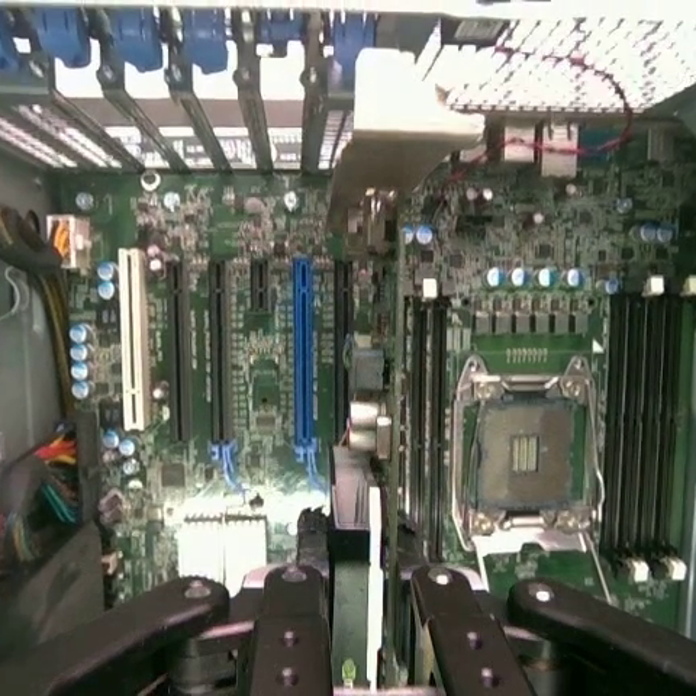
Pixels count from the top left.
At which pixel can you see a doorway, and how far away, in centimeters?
not visible
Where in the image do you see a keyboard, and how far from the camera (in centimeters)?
not in this picture
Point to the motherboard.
(x=258, y=377)
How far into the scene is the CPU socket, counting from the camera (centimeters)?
30.0 cm
